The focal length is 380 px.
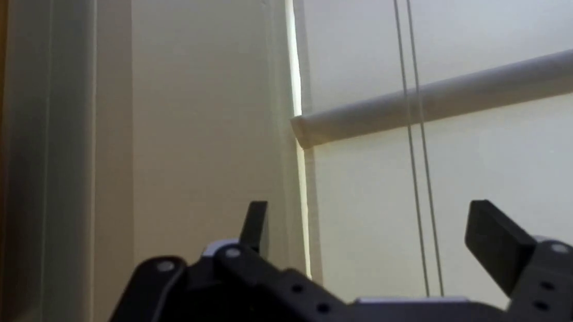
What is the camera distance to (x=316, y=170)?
0.258 metres

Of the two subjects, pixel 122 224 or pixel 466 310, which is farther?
pixel 122 224

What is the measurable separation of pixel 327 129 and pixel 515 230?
14.1 cm

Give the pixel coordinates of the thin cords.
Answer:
(410,137)

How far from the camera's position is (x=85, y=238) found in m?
0.387

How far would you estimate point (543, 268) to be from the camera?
0.317 feet

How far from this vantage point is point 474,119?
0.211 meters

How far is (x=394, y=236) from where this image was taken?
22.6 centimetres

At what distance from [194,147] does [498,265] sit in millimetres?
236

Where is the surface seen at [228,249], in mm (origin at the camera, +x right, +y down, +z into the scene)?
(-18, 27, 116)

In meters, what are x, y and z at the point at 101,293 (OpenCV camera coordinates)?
(-0.175, 0.126, 0.365)

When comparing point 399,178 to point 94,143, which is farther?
point 94,143

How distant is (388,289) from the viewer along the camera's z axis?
0.225 metres

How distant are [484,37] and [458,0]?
0.030 meters

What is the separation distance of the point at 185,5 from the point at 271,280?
30.4 cm

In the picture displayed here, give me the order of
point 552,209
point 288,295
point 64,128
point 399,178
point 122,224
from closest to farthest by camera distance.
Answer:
point 288,295 < point 552,209 < point 399,178 < point 122,224 < point 64,128

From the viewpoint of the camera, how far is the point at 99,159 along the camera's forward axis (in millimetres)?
387

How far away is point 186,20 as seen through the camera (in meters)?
0.332
